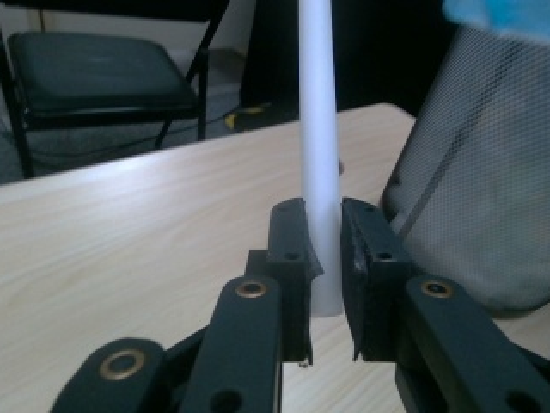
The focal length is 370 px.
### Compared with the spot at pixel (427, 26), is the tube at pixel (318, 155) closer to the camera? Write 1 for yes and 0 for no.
1

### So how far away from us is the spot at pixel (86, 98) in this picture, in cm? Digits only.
84.2

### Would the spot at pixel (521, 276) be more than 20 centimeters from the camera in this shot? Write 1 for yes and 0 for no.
1

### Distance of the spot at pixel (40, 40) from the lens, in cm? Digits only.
97.1

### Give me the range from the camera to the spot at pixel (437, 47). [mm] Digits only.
1228

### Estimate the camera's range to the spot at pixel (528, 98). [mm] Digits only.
227

